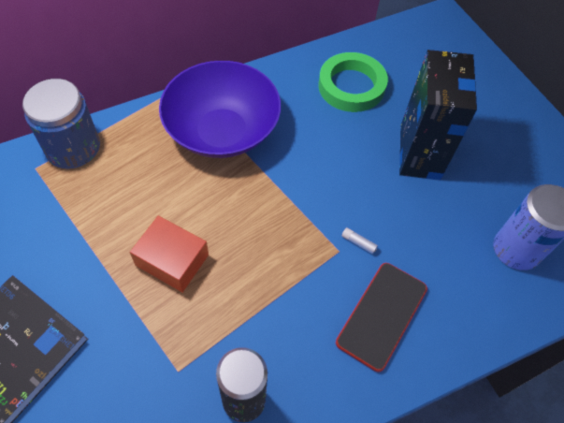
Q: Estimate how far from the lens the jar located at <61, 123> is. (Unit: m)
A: 0.761 m
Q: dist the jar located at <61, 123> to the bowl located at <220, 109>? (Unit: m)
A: 0.260 m
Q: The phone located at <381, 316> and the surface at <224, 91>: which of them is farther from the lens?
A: the surface at <224, 91>
